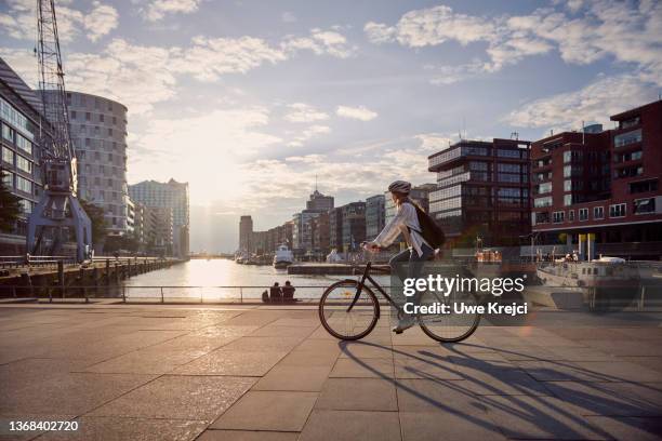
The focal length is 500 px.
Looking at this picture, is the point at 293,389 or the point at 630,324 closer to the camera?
the point at 293,389

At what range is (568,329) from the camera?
32.2 ft

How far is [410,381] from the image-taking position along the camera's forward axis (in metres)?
5.73

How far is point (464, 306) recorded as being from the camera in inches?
308

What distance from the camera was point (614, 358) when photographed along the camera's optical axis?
6.93m

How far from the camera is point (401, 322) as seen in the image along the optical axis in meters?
7.95

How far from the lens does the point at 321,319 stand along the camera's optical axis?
8.38 meters

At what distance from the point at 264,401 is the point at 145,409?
1120mm

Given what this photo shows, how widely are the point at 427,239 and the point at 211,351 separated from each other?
3756 millimetres

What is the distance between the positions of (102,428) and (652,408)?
4950 mm

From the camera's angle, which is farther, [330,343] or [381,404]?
[330,343]

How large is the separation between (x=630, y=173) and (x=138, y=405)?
8422cm

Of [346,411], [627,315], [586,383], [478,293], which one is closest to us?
[346,411]

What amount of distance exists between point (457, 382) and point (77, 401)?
4.02 metres

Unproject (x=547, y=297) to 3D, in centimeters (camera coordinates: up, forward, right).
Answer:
(-340, 2198, 953)

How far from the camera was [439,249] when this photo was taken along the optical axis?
8.04 m

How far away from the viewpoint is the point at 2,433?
4.06 metres

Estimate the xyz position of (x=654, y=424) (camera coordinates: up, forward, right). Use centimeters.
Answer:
(-173, 424, 274)

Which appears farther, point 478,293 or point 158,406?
point 478,293

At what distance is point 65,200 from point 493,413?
256 feet

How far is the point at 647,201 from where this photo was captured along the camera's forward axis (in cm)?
6981

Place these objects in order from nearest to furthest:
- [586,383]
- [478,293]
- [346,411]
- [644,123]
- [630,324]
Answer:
[346,411] → [586,383] → [478,293] → [630,324] → [644,123]

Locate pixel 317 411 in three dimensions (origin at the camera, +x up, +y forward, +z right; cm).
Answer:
(-177, 464, -13)
